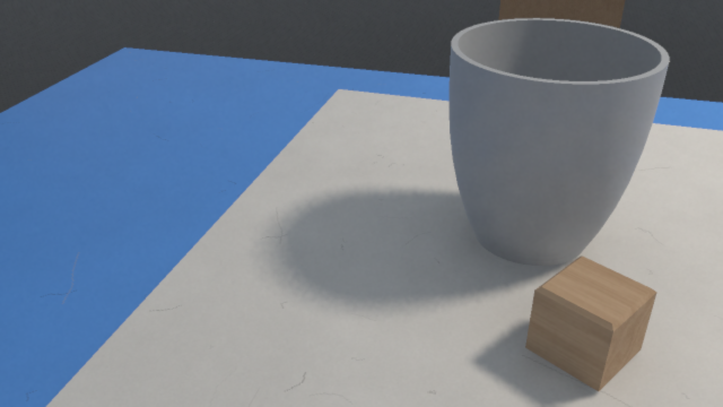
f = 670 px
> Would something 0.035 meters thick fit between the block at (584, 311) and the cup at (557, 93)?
no
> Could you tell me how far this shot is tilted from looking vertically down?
59°
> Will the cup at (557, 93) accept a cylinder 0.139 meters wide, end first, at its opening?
no
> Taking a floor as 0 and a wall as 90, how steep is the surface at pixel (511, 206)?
77°
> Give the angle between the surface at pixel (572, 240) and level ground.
71°
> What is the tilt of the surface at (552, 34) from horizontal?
90°
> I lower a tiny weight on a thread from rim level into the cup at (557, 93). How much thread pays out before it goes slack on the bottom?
0.081 meters
